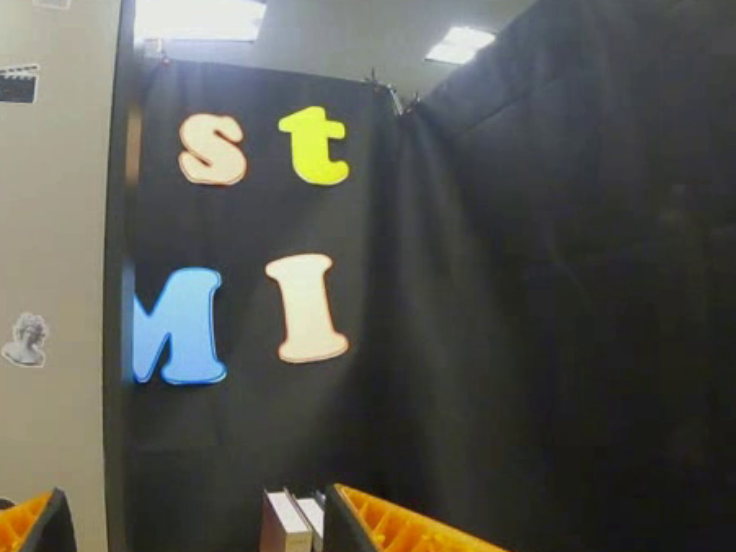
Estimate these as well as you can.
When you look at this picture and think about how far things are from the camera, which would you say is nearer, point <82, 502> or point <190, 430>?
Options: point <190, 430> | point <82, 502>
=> point <82, 502>
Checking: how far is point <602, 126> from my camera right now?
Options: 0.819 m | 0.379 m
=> 0.819 m
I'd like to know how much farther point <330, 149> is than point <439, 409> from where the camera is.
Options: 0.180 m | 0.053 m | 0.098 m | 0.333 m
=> 0.333 m
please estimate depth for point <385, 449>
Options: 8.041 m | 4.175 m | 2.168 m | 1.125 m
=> 1.125 m
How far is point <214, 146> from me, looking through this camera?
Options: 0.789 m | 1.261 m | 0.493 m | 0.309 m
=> 1.261 m
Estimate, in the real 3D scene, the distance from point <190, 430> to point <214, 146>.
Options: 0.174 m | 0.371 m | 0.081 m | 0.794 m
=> 0.794 m
